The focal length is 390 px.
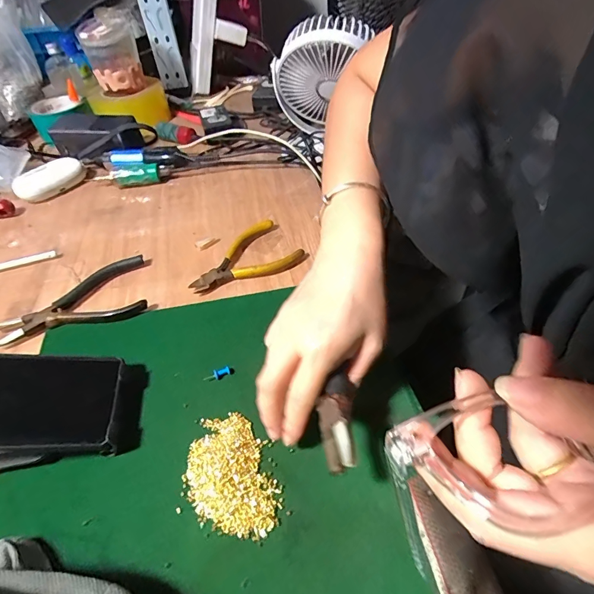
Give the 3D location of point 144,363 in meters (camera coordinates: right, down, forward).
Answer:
(-0.132, 0.057, 0.340)

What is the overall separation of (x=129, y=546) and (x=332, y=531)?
0.13 m

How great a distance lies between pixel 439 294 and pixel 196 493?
1.037ft

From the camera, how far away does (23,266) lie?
439mm

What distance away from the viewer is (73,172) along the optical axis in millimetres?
540

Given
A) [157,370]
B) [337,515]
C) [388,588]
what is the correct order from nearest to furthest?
[388,588]
[337,515]
[157,370]

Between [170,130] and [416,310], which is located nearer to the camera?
[416,310]

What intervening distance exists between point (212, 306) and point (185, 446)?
136mm

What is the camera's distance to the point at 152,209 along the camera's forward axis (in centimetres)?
51.5

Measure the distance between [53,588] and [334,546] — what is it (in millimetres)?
154

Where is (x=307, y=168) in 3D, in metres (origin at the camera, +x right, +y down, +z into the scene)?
(0.015, -0.179, 0.550)

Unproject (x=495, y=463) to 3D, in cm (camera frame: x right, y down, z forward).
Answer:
(7.5, 6.3, 14.9)

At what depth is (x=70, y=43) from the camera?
67.3 cm

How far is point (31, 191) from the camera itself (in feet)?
1.71

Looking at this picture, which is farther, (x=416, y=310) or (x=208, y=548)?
(x=416, y=310)

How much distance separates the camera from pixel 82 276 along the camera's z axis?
1.401 feet

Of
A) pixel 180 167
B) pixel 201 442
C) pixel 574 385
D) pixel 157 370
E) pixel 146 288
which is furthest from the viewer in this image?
pixel 180 167

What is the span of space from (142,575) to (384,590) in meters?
0.14

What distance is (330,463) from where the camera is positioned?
0.23 metres

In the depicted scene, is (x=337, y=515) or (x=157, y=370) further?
(x=157, y=370)

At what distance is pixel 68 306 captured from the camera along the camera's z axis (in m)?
0.39

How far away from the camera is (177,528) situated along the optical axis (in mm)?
254

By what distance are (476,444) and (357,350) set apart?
0.355 feet
